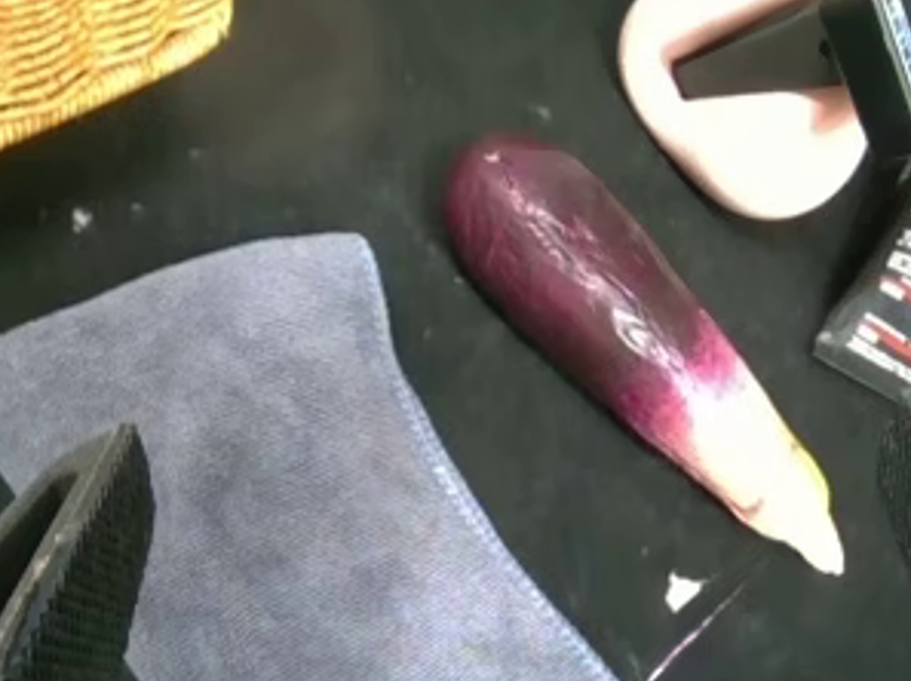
Q1. Can you estimate how wide the purple vegetable actually is in inches? Return JSON.
A1. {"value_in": 1.6}

Q2. how big is the purple vegetable lengthwise
Give it in inches. Return JSON.
A2. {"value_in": 6.8}

